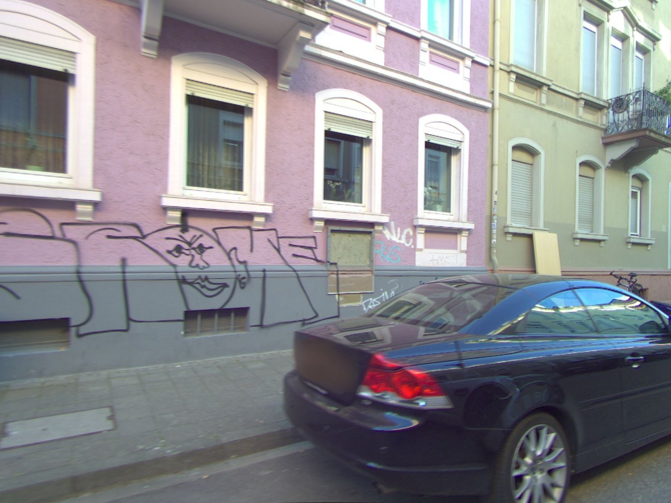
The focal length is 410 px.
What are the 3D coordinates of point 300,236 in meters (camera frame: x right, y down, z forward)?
(-0.53, -0.21, 6.22)

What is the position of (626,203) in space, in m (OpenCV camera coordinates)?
(8.08, -1.27, 11.54)

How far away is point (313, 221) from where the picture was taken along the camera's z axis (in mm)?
6248

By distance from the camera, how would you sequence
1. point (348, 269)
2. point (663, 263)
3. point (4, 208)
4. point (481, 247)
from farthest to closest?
1. point (663, 263)
2. point (481, 247)
3. point (348, 269)
4. point (4, 208)

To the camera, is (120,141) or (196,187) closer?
(120,141)

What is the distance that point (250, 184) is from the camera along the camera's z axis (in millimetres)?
5802

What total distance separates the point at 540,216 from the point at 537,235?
60 centimetres

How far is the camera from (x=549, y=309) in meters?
3.05

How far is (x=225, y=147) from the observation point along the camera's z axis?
20.8ft

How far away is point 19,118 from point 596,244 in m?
12.0

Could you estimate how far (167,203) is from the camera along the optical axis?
5.07 m

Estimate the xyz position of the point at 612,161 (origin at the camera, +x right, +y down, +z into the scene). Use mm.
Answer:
(7399, -2310, 11123)

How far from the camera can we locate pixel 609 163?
36.1 feet

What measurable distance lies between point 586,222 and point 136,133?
10.6 m

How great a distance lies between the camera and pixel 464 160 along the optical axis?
26.6ft

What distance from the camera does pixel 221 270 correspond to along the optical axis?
5513 millimetres

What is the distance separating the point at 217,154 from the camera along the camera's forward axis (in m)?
6.22

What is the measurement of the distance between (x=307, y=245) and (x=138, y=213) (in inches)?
93.3

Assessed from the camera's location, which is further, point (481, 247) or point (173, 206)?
point (481, 247)

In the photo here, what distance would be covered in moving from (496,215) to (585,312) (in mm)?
5860

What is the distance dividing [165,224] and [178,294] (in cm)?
87

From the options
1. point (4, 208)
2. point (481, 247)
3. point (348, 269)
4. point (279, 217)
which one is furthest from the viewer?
point (481, 247)

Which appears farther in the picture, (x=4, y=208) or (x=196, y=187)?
(x=196, y=187)
